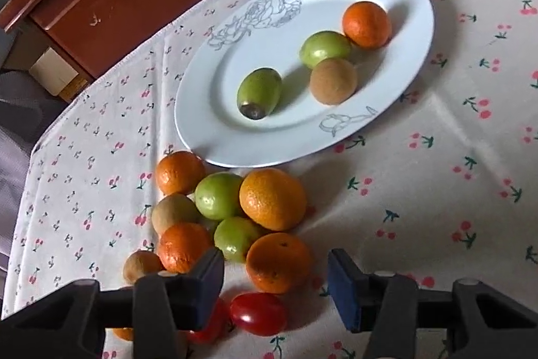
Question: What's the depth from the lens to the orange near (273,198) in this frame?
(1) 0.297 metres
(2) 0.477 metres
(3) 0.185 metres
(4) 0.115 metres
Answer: 3

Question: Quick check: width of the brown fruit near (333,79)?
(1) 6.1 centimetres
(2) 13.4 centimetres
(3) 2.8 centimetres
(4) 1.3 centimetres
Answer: 3

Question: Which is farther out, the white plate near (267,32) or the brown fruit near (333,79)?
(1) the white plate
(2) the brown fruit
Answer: 1

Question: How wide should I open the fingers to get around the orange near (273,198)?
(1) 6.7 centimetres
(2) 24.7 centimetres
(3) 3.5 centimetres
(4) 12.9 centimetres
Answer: 3

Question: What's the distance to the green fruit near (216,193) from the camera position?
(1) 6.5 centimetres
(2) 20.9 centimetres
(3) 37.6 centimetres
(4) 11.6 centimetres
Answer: 2

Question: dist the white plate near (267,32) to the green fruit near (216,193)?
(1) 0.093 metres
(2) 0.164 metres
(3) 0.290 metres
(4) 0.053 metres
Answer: 2

